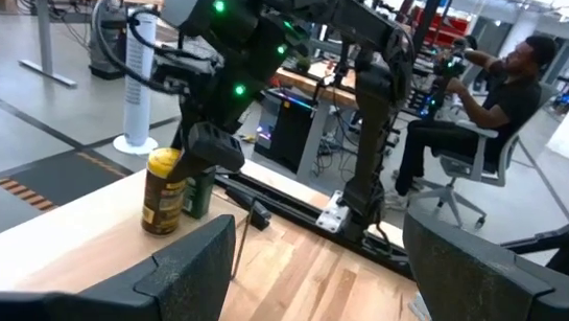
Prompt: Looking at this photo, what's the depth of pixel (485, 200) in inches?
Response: 122.4 inches

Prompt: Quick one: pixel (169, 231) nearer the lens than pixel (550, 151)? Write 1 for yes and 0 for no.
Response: 1

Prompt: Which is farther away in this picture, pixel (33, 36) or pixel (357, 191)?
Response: pixel (33, 36)

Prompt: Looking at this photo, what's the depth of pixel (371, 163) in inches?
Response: 25.0 inches

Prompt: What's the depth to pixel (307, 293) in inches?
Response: 24.2 inches

